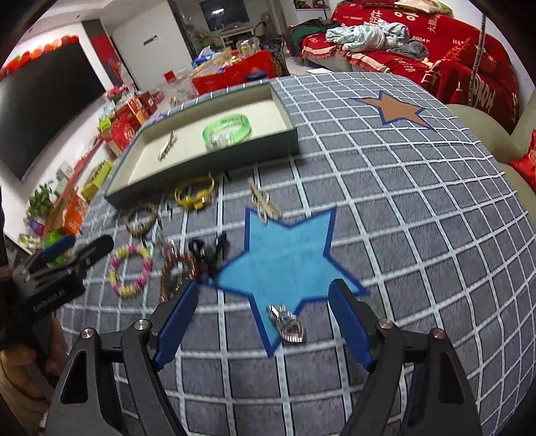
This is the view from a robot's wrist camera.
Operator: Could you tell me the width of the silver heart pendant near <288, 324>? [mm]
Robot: 17
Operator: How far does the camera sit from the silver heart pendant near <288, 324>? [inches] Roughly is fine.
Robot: 5
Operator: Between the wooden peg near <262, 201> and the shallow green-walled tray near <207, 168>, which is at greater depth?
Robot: shallow green-walled tray
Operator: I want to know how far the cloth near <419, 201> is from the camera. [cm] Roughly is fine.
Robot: 17
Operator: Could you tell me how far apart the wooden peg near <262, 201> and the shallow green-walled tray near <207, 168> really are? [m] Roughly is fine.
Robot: 0.09
